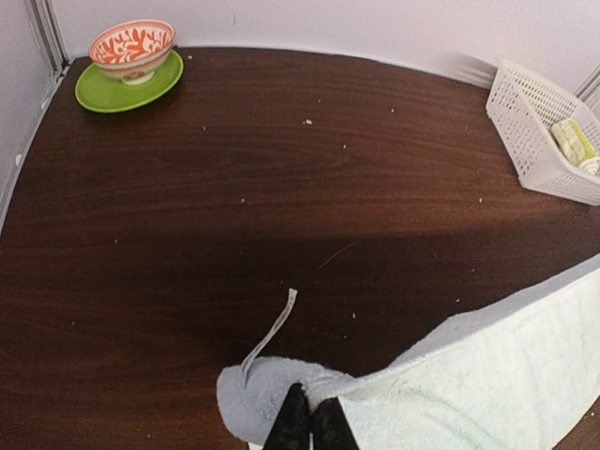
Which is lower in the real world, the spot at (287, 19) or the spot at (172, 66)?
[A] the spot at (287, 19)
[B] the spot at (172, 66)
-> B
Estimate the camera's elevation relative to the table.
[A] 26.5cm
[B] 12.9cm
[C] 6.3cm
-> A
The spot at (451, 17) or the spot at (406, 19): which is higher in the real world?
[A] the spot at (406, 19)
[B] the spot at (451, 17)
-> B
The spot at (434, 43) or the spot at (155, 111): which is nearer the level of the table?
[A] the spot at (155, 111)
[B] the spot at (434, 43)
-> A
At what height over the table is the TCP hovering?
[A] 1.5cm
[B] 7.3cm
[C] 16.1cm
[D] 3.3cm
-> C
